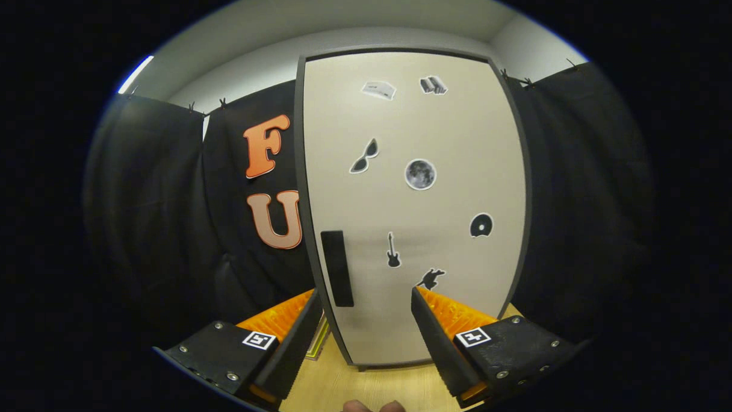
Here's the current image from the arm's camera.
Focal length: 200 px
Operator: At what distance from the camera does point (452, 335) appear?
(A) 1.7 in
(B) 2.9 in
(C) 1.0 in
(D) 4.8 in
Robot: B
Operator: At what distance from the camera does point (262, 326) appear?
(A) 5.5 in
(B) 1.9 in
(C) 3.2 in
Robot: C
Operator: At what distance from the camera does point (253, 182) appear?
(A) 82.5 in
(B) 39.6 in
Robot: B
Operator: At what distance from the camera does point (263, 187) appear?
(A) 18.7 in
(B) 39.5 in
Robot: B
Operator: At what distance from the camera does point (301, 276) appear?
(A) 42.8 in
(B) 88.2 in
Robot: A
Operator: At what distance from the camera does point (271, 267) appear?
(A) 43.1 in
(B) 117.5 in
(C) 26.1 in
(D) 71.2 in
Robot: A
